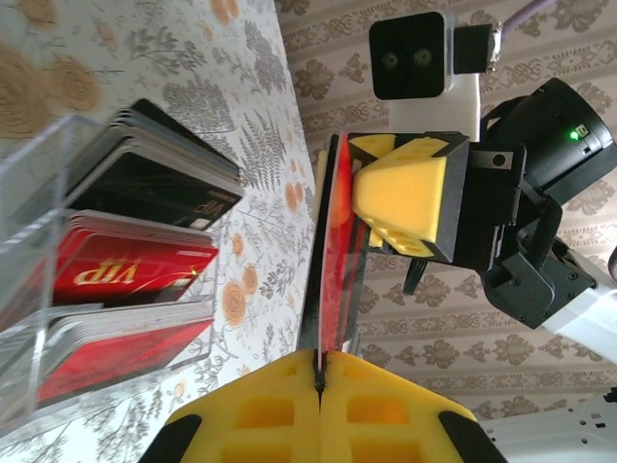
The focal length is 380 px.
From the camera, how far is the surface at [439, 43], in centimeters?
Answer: Around 18.6 cm
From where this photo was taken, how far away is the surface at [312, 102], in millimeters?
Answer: Around 675 mm
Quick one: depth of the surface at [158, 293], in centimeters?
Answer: Around 19.4 cm
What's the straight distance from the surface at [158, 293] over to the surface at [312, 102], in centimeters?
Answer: Around 55.4 cm
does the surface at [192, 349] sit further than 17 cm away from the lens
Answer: Yep
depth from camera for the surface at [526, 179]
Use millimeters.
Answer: Around 255 mm
